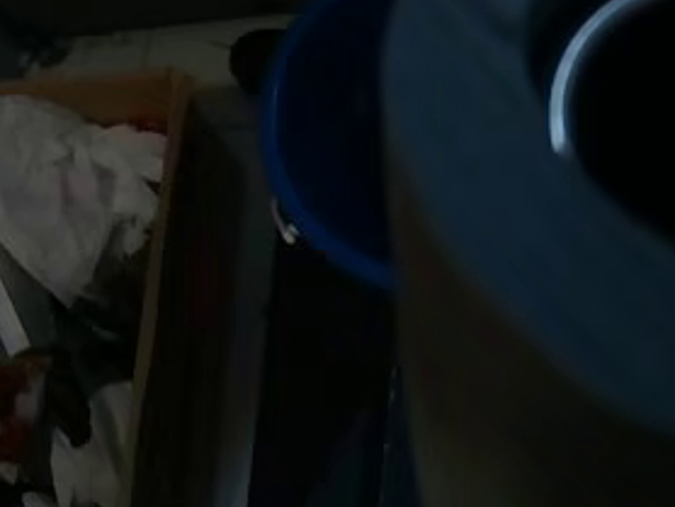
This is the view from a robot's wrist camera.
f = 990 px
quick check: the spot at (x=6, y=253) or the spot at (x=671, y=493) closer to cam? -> spot at (x=671, y=493)
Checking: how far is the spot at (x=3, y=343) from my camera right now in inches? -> 34.4
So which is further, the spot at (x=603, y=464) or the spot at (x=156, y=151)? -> spot at (x=156, y=151)
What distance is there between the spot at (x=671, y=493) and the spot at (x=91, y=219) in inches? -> 33.8
